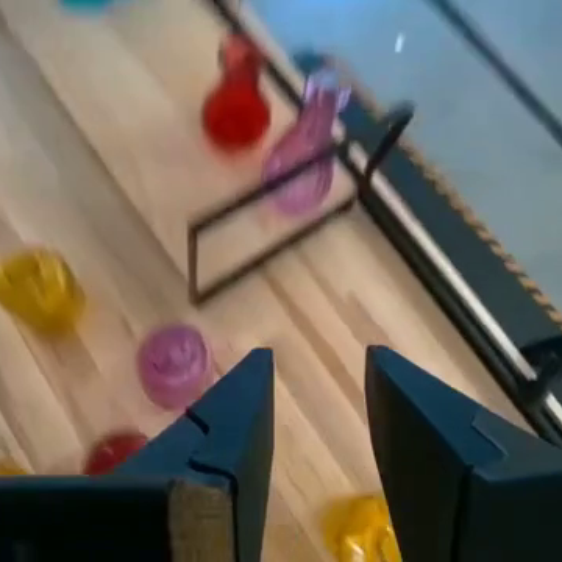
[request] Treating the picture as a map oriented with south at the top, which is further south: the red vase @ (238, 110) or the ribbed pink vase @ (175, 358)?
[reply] the red vase
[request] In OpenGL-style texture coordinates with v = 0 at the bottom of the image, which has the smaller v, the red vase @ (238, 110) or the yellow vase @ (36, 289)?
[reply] the yellow vase
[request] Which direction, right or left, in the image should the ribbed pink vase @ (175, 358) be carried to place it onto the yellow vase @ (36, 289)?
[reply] left
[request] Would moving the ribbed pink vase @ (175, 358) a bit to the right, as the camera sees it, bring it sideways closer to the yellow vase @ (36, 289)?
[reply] no
